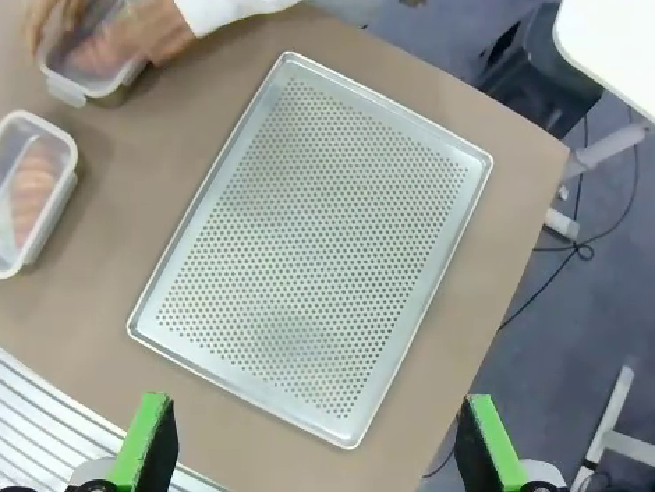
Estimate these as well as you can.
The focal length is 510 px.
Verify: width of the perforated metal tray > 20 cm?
yes

